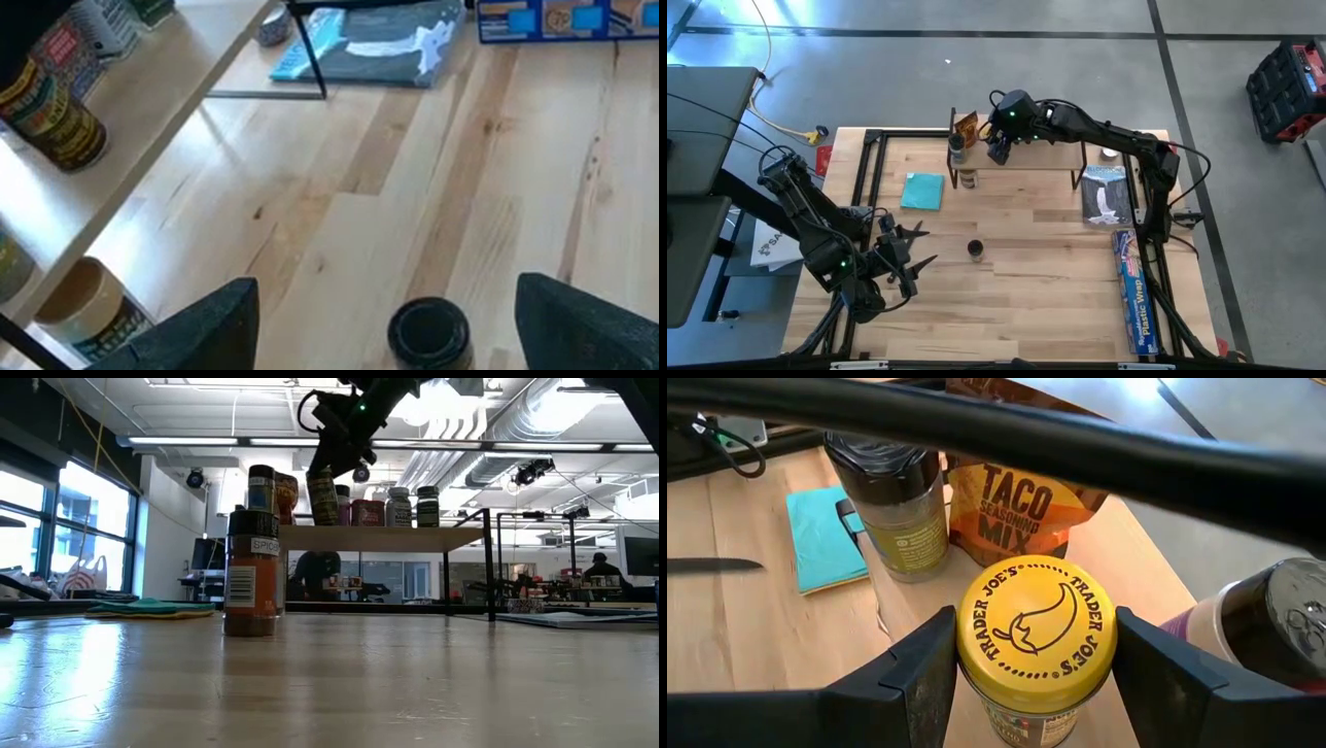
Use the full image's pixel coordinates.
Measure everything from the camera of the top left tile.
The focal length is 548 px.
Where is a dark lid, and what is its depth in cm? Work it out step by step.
Pixel: (433, 366)
Edge pixels: (388, 342), (469, 342)
Size in pixels = 469 - 388 = 81 px
Actual size ~ 4.3 cm
Depth = focal length * actual size / size in pixels = 548 * 4.3 / 81 = 29.1 cm
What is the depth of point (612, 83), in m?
0.534
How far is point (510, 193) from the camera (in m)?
0.477
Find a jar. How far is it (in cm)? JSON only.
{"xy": [38, 98], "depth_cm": 36.2}
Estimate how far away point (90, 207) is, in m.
0.377
